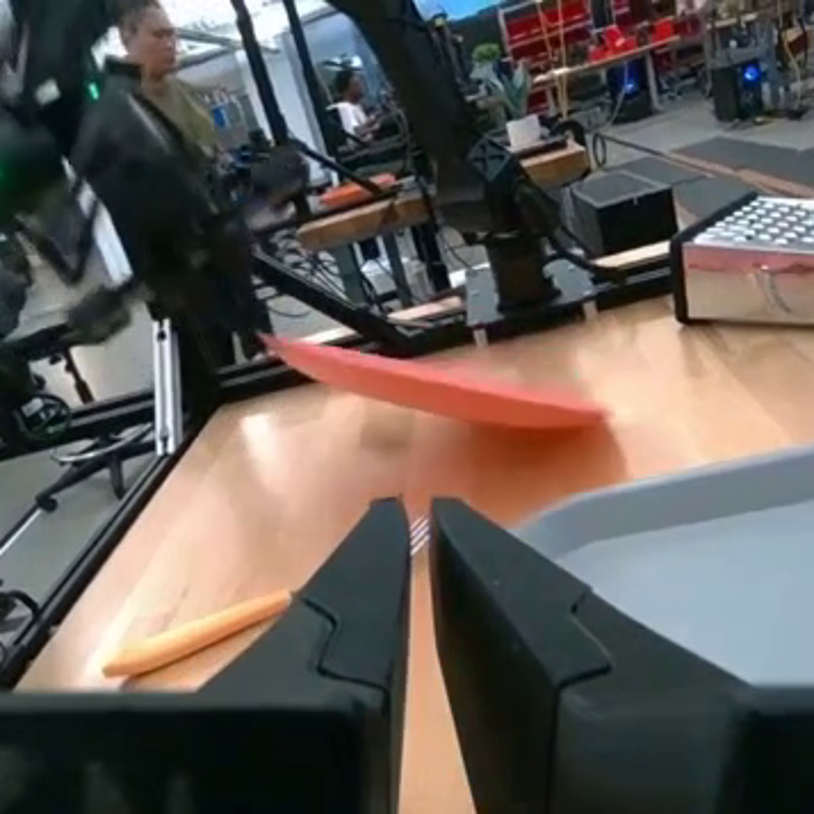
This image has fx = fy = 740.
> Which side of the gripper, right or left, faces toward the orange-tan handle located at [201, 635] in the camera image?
left
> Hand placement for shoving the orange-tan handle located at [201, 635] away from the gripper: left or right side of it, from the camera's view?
right
